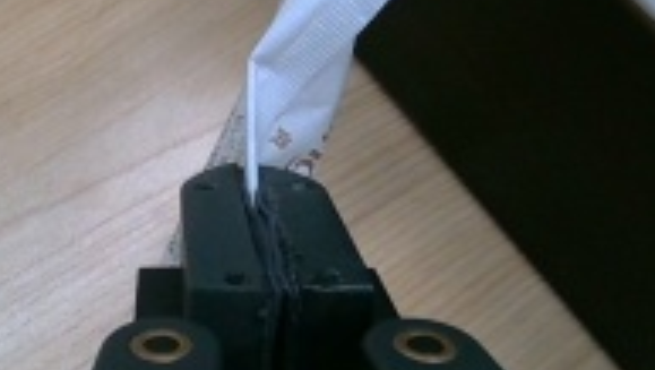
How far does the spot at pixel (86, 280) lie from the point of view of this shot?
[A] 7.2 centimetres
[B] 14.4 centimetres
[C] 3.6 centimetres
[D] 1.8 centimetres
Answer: [B] 14.4 centimetres
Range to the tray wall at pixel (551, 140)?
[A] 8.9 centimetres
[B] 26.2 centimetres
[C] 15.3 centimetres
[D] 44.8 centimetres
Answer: [C] 15.3 centimetres
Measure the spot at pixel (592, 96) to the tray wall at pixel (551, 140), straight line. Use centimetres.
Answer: 1.5 centimetres
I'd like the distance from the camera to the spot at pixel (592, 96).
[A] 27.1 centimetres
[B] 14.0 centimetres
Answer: [B] 14.0 centimetres
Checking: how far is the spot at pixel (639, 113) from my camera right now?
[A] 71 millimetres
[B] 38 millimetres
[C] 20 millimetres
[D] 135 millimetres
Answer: [D] 135 millimetres
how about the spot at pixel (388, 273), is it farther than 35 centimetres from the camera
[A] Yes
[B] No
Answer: [B] No
